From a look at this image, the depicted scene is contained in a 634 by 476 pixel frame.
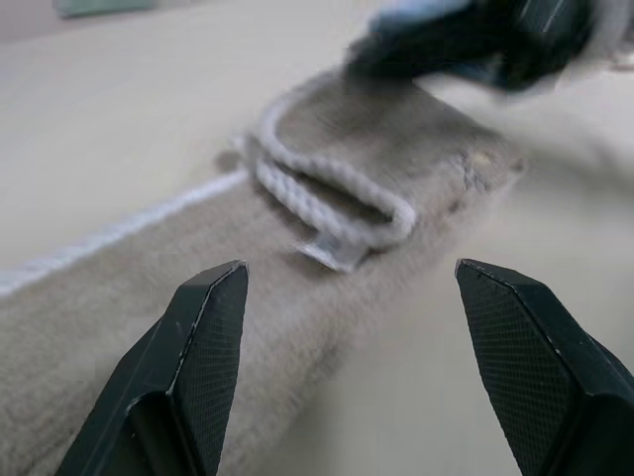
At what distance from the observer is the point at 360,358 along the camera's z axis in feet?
0.46

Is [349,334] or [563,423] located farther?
[349,334]

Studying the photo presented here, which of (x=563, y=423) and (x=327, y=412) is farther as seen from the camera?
(x=327, y=412)

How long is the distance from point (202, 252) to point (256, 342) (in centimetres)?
5.3

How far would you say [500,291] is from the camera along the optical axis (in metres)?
0.08

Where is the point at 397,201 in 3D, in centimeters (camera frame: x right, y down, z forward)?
(3.6, -1.7, 17.4)

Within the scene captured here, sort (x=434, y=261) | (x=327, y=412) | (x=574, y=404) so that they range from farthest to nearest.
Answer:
(x=434, y=261)
(x=327, y=412)
(x=574, y=404)

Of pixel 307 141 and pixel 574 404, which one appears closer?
pixel 574 404

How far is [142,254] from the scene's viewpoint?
0.17 m

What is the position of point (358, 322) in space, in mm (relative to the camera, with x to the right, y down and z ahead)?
(16, 32, 152)

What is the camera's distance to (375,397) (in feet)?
0.43

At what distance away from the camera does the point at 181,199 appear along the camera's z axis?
200 millimetres

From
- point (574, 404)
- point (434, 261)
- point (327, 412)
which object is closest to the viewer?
point (574, 404)

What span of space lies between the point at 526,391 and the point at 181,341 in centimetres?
6.2

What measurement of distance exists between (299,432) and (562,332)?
8.5cm

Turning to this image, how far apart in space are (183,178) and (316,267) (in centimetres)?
9.9

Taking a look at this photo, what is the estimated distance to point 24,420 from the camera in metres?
0.12

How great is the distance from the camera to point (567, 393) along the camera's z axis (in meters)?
0.06

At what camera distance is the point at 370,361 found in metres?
0.14

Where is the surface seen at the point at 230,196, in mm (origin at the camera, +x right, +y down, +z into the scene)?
(-45, -22, 203)

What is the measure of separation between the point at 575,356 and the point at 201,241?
15.0 centimetres

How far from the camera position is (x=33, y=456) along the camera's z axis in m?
0.11

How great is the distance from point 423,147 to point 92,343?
18.2cm
